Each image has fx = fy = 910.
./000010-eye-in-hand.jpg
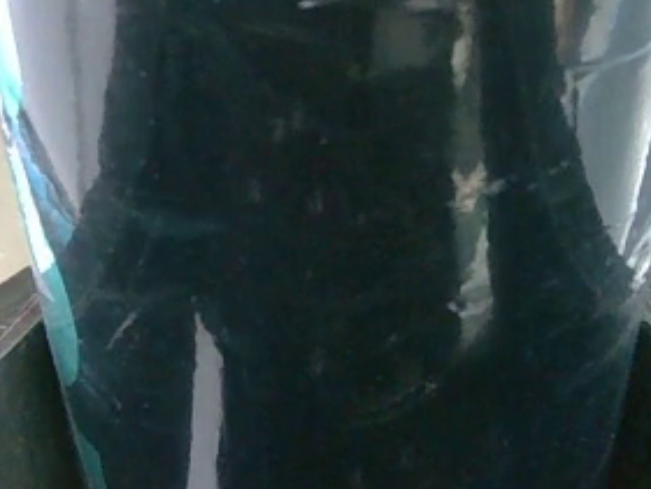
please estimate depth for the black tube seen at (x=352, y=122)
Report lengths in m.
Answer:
0.064 metres
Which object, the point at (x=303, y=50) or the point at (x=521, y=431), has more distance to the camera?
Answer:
the point at (x=521, y=431)
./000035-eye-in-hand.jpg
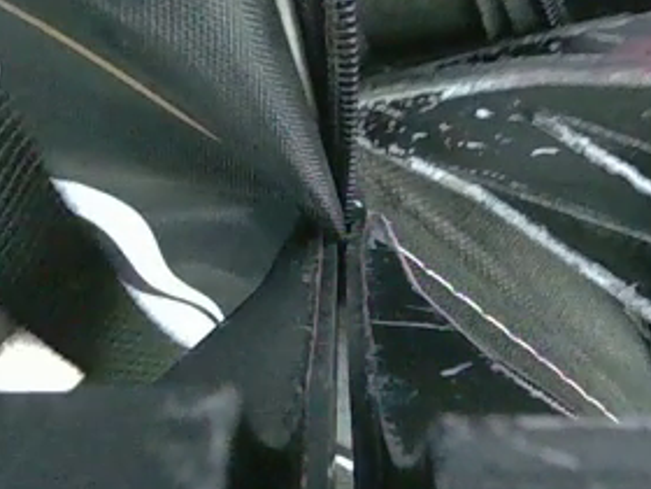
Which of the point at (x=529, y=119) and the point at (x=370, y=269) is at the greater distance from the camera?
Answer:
the point at (x=529, y=119)
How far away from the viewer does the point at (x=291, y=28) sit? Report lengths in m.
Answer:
0.113 metres
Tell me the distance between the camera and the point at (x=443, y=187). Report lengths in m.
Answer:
0.155 metres
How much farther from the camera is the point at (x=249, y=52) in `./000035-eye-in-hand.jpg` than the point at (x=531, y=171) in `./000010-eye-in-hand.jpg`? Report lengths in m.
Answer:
0.043 metres
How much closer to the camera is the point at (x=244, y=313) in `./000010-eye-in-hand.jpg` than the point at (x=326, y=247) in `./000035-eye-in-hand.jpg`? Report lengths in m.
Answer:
0.054 metres
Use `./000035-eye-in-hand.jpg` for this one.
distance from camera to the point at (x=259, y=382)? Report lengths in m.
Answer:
0.084 metres
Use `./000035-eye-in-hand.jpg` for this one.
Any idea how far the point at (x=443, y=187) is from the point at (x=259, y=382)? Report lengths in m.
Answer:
0.079 metres
